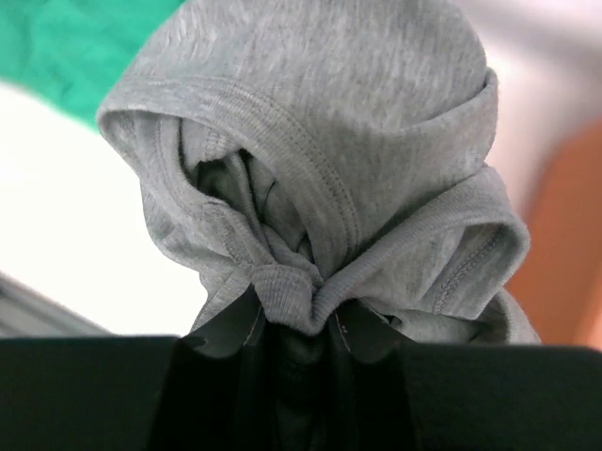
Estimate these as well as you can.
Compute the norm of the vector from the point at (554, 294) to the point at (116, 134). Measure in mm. ~280 millimetres
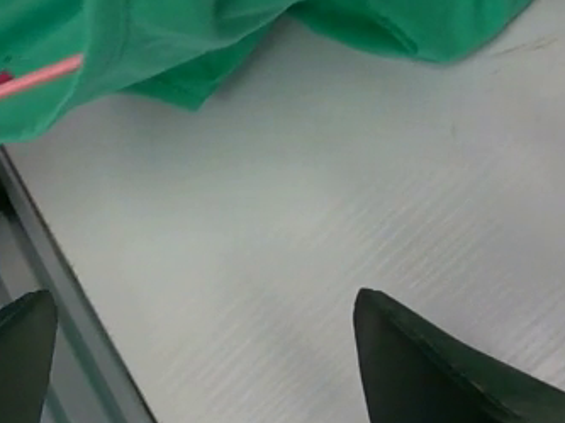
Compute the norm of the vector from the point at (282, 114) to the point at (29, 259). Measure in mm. ~169 millimetres
